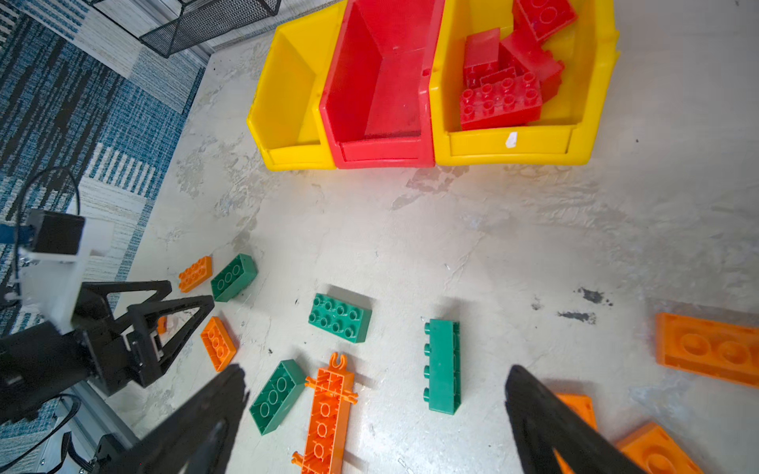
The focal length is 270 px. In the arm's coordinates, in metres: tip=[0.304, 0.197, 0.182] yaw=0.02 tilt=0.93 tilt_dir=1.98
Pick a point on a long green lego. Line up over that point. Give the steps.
Long green lego: at (444, 369)
Going straight down, the gripper lands at: (451, 362)
Error right in the picture: about -0.007 m
Error up in the picture: about -0.005 m
Picture right, in the arm's axes = (cos(yaw), sin(yaw)) = (cos(0.02), sin(0.02)) = (1.000, 0.020)
Picture up, in the arm's axes = (-sin(yaw), cos(yaw)) = (-0.020, 1.000)
Move = error right * picture right + error up * picture up = -0.007 * (1.000, 0.020) + (-0.005) * (-0.020, 1.000) = (-0.007, -0.005) m
Goal = tip + move = (0.304, 0.197) + (-0.007, -0.005) = (0.297, 0.192) m
Distance to move = sqrt((-0.007)^2 + (-0.005)^2) = 0.009 m
Already lined up (within 0.02 m)? 0.009 < 0.02, so yes
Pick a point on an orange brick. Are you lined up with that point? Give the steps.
Orange brick: at (652, 450)
Going straight down, the gripper lands at: (451, 362)
Error right in the picture: about 0.112 m
Error up in the picture: about -0.045 m
Picture right, in the arm's axes = (cos(yaw), sin(yaw)) = (cos(0.02), sin(0.02)) = (1.000, 0.020)
Picture up, in the arm's axes = (-sin(yaw), cos(yaw)) = (-0.020, 1.000)
Move = error right * picture right + error up * picture up = 0.112 * (1.000, 0.020) + (-0.045) * (-0.020, 1.000) = (0.113, -0.043) m
Goal = tip + move = (0.304, 0.197) + (0.113, -0.043) = (0.417, 0.154) m
Distance to move = sqrt(0.113^2 + (-0.043)^2) = 0.121 m
Lined up (within 0.02 m)? 0.121 >= 0.02, so no
